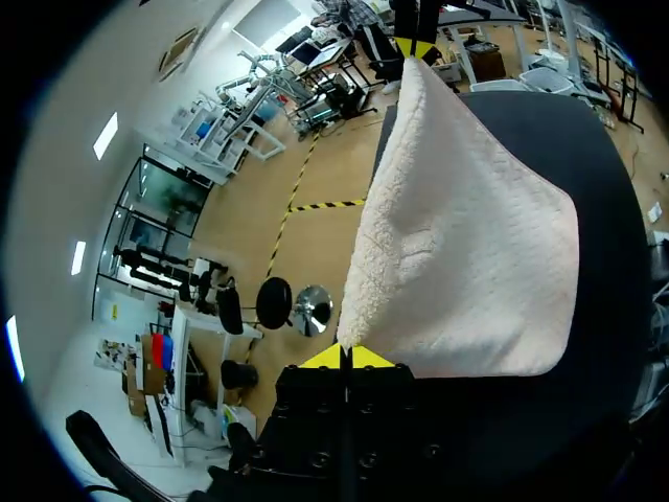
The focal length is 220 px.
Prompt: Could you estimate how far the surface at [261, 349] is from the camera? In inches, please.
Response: 62.9

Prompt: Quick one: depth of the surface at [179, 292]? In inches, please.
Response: 71.4

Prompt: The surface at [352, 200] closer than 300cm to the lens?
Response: Yep.

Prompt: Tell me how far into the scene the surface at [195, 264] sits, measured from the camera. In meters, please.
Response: 2.275

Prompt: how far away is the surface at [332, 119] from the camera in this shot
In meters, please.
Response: 2.082

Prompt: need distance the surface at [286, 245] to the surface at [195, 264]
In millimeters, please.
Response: 1407

